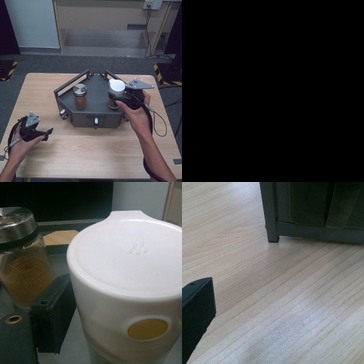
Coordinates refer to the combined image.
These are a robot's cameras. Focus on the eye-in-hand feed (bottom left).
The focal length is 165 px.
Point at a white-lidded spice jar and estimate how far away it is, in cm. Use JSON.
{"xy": [139, 284], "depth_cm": 4.6}
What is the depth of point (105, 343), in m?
0.063
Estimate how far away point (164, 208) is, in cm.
150.3
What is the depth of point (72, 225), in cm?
26.6
